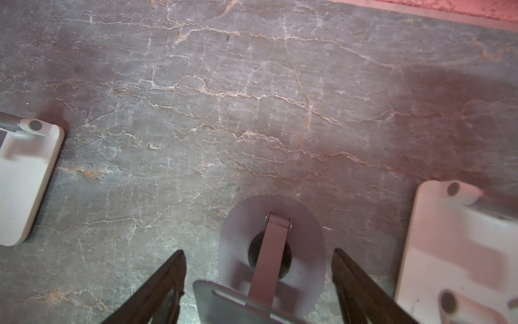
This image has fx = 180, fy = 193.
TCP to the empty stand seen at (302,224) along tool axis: 5 centimeters
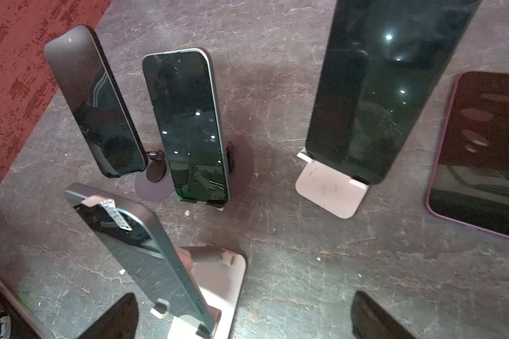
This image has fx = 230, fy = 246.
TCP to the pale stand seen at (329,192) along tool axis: 15 centimeters
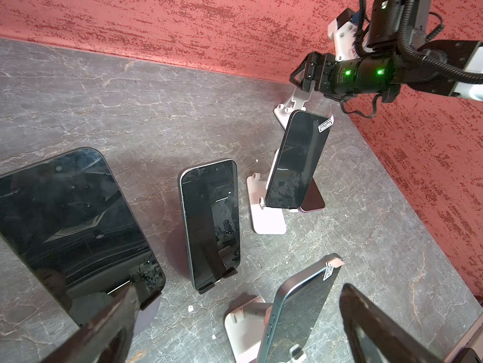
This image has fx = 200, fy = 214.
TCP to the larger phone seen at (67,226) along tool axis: 6 centimeters
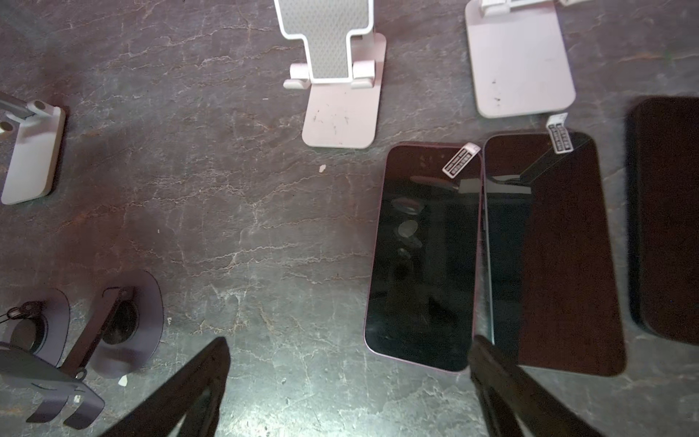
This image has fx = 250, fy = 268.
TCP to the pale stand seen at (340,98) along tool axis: 18 centimeters
